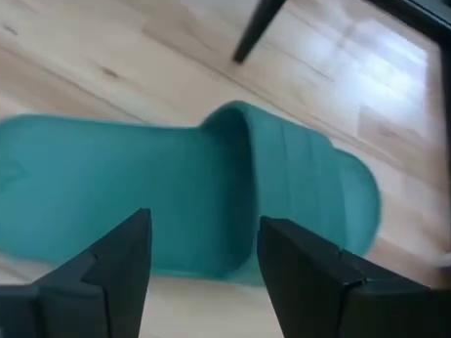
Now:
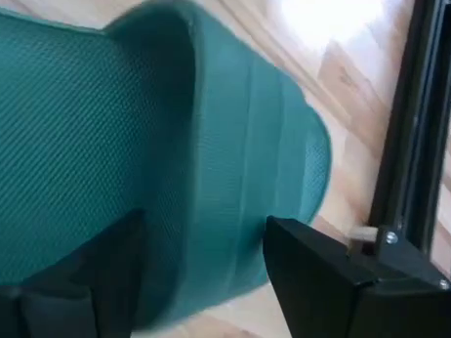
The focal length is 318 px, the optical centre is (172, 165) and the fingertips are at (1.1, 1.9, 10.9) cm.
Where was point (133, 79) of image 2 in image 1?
[216, 152]
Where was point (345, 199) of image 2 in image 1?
[421, 233]
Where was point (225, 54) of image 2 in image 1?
[266, 124]
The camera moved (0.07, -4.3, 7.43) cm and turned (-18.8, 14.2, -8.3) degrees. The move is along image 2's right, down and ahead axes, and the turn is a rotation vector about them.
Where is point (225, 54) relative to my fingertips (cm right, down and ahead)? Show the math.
Same point in image 1: (266, 124)
Lens distortion: small
With the camera's turn undone = (266, 124) rotated by (18.8, -14.2, 8.3) degrees = (202, 23)
Parallax in y = 23 - 54 = -31 px
Pixels from centre = 23 - 165 = -142 px
Depth = (focal length * move down - pixels from centre * move ahead) / parallax = (318 * (-4.3) - (-142) * 7.43) / (-31) = (-1367.4 - (-1055.06)) / (-31) = -312.34 / (-31) = 10.1 cm
Right of the camera = (x - centre x) * depth / focal length = (225 - 172) * 10.1 / 318 = 1.7 cm
Down from the camera = (y - centre y) * depth / focal length = (54 - 165) * 10.1 / 318 = -3.5 cm
Offset = (right, down, depth) - fingertips = (1.7, -3.5, 10.1) - (1.1, 1.9, 10.9) = (0.6, -5.4, -0.8) cm
Is that point where the fingertips would close? no
